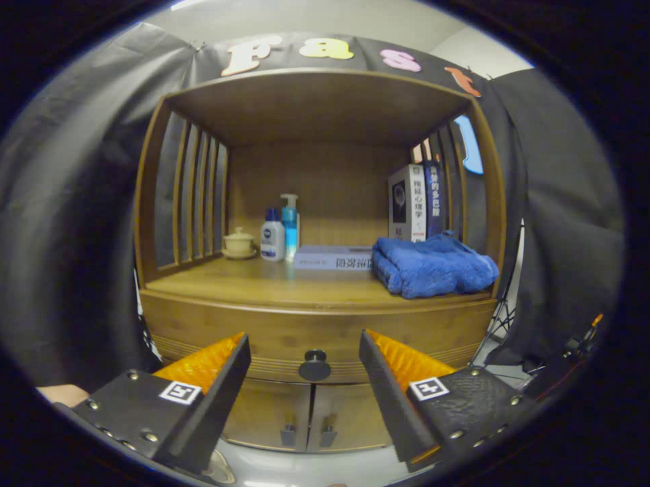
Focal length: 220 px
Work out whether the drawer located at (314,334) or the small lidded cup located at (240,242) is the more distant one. The small lidded cup
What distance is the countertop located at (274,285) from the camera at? 0.321m
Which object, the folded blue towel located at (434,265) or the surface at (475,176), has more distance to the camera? The surface at (475,176)
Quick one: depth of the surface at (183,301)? 0.235m
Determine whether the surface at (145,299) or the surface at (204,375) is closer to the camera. The surface at (204,375)
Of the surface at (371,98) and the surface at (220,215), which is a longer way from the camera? The surface at (220,215)
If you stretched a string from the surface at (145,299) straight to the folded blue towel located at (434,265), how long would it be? 0.401m
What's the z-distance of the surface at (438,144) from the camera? 0.415m
